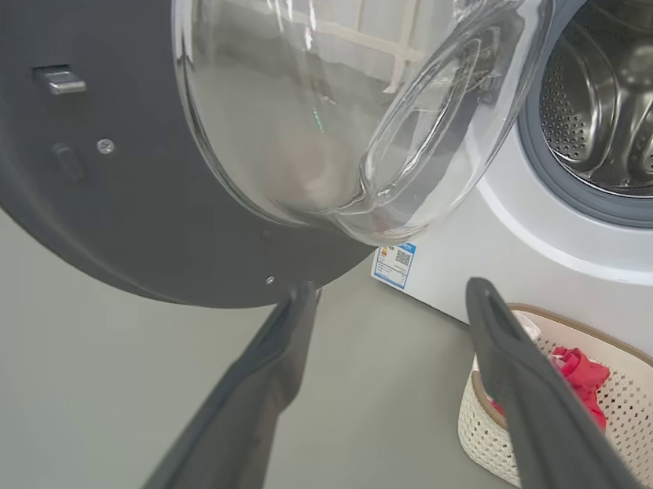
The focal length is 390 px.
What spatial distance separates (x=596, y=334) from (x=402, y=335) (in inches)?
11.95

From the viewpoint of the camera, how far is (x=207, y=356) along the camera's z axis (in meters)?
0.560

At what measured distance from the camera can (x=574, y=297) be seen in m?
0.524

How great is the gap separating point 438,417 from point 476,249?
273 millimetres

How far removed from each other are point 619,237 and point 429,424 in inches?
14.86

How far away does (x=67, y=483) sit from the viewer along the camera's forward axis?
1.410ft

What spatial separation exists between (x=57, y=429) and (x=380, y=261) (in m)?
0.499

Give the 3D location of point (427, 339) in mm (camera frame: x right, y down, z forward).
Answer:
(176, 165, 637)

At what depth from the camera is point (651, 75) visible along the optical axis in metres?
0.607

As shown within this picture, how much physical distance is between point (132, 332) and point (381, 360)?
362 millimetres

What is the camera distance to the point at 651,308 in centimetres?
45.4

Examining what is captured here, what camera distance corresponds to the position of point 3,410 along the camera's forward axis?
478 millimetres

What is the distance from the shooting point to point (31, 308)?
1.915ft

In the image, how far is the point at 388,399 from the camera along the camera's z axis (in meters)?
0.547

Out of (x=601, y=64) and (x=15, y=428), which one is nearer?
(x=15, y=428)

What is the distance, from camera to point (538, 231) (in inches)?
20.72

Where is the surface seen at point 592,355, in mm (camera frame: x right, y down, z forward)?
(404, 170, 516)

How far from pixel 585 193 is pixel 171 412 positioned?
610 mm

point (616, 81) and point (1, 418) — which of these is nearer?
point (1, 418)

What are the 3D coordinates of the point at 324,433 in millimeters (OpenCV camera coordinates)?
(-2, 251, 501)
